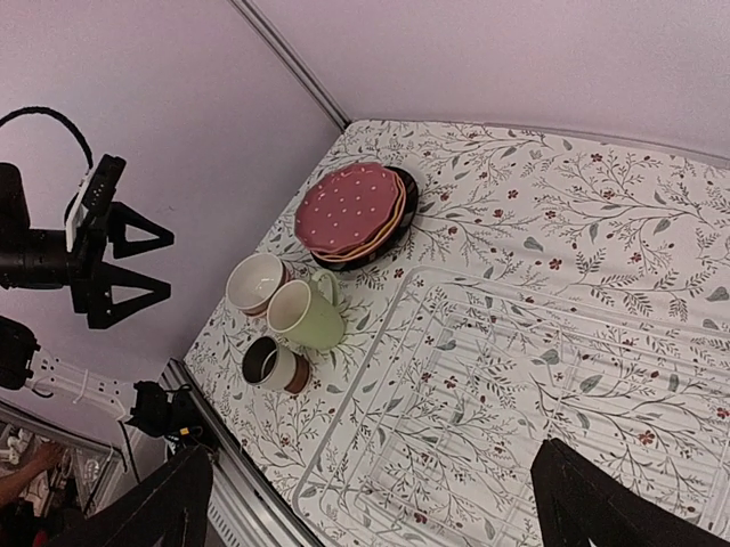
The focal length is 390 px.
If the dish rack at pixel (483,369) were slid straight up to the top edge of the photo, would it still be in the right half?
Yes

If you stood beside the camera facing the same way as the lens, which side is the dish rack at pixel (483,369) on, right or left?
Right

